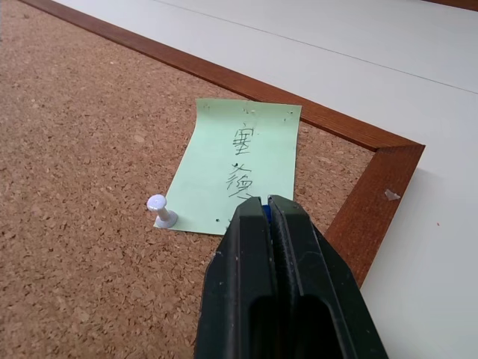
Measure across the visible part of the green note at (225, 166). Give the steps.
Actual size ≈ 5.1 cm
Opposite edges: (181, 162), (294, 173)
Apparent size = √((294 − 181)² + (173 − 162)²) = 114 px
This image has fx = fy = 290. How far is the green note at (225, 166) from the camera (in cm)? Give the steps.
Depth = focal length × actual size / apparent size = 290 × 5.1 / 114 = 13.0 cm
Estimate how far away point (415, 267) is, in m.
0.11
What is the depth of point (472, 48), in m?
0.26
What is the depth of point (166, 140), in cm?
14.4
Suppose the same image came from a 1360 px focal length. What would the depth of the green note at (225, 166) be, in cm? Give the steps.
Depth = focal length × actual size / apparent size = 1360 × 5.1 / 114 = 60.8 cm
